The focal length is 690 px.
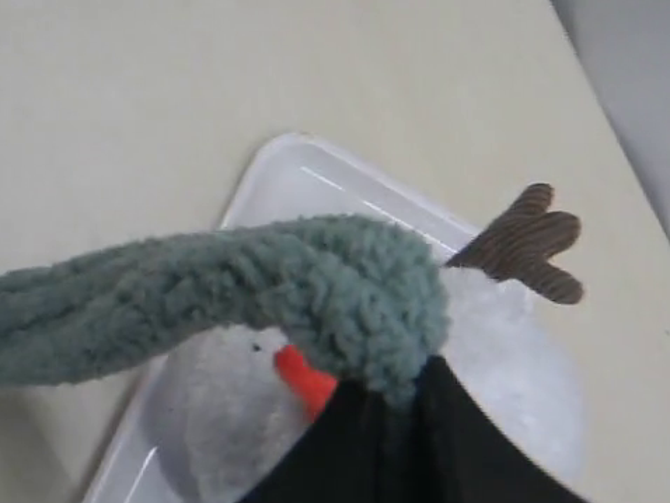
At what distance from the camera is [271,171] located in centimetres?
37.7

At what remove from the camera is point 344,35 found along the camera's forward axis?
1.355 ft

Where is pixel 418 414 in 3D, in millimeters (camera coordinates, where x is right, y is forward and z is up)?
(12, 99, -23)

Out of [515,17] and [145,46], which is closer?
[145,46]

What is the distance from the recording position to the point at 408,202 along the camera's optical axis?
1.358 feet

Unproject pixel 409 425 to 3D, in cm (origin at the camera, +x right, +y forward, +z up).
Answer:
(1.1, 10.5, -2.6)

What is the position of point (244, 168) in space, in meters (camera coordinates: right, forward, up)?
(-0.049, 0.375, 0.045)

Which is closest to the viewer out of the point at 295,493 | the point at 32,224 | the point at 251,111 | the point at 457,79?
the point at 295,493

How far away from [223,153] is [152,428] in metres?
0.14

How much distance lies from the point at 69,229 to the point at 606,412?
0.36 m

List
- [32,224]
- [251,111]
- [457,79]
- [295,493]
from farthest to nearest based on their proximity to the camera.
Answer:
1. [457,79]
2. [251,111]
3. [32,224]
4. [295,493]

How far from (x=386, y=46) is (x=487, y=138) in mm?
89

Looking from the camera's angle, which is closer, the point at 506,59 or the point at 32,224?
the point at 32,224

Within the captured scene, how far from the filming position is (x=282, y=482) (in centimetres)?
7.8

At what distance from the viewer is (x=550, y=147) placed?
1.555ft

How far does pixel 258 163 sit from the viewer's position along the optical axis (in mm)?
372

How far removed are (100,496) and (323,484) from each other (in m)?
0.28

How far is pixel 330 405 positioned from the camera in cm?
9.8

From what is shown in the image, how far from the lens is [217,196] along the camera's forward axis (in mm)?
367

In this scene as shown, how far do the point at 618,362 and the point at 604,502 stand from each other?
0.09 metres

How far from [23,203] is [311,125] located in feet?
0.51

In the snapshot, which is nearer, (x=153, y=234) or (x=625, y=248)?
(x=153, y=234)

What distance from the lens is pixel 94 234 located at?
1.114 ft
